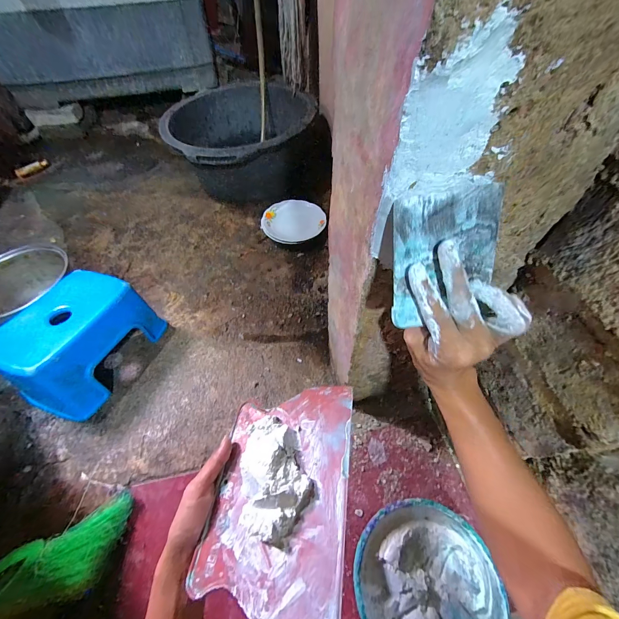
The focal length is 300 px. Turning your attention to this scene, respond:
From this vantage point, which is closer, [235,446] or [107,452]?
[235,446]

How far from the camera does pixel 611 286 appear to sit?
0.801ft

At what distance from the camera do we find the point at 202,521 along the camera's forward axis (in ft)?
0.96

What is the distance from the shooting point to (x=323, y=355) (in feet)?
2.32

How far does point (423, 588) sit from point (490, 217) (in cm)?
52.8

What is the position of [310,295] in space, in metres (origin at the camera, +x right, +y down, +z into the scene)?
(0.002, -0.040, 0.849)

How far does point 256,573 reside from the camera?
25.8 centimetres

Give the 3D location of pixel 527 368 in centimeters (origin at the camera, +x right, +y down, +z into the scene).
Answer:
(26.1, 7.0, 35.7)

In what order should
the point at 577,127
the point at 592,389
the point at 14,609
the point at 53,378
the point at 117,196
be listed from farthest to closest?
1. the point at 117,196
2. the point at 53,378
3. the point at 14,609
4. the point at 592,389
5. the point at 577,127

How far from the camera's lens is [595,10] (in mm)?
135

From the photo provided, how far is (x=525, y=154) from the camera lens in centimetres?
19.6

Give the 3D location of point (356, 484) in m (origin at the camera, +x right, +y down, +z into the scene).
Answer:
(0.087, 0.324, 0.552)

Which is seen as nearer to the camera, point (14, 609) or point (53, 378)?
point (14, 609)

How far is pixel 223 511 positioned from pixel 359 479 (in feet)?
1.10

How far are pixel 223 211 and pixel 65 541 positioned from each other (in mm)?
973

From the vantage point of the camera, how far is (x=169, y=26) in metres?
1.26

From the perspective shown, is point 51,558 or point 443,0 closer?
point 443,0

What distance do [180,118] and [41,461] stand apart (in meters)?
1.16

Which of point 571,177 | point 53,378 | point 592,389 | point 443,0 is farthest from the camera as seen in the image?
point 53,378

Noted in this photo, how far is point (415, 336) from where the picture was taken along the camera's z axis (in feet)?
0.89

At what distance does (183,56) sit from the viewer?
4.430 feet

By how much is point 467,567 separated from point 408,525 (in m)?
0.10

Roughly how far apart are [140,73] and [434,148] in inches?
69.70
